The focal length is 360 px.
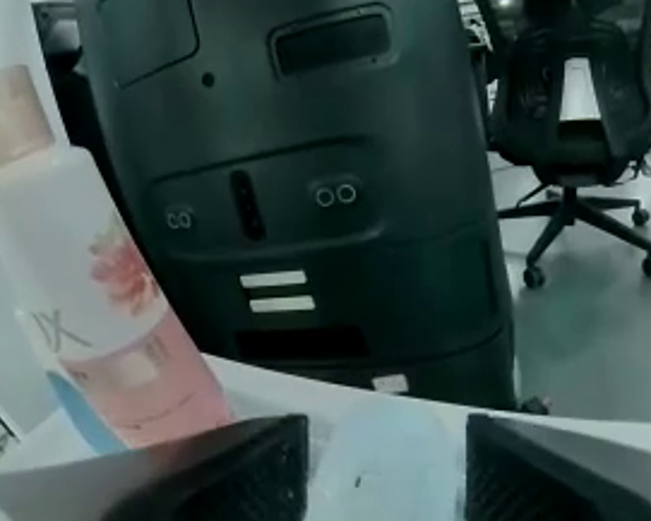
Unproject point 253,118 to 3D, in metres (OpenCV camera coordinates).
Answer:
(-0.082, -0.155, 0.384)

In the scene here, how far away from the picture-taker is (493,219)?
0.431 metres

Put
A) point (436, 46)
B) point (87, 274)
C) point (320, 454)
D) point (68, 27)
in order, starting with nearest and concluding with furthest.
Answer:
point (87, 274), point (320, 454), point (436, 46), point (68, 27)

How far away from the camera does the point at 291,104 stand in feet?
1.197

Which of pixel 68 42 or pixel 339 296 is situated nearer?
pixel 339 296

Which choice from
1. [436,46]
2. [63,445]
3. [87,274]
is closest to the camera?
[87,274]

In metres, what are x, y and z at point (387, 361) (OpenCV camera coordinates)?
(0.084, 0.140, 0.487)

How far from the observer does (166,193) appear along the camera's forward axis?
18.69 inches

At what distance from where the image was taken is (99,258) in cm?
11.4

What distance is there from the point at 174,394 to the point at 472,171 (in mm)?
374

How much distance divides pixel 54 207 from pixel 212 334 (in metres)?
0.492

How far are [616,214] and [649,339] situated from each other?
2.223 ft

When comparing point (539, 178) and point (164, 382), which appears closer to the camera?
point (164, 382)

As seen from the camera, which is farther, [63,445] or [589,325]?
[589,325]

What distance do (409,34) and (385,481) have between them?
0.370 metres

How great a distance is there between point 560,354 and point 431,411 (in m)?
0.811

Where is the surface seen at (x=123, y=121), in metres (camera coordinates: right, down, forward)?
(-0.278, -0.184, 0.450)

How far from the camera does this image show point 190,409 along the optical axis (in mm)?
144

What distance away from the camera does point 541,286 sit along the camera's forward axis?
0.968 meters

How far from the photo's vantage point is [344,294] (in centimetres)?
45.7

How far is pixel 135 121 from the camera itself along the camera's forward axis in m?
0.440

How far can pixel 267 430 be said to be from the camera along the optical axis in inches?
3.71

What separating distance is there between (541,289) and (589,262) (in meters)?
0.219
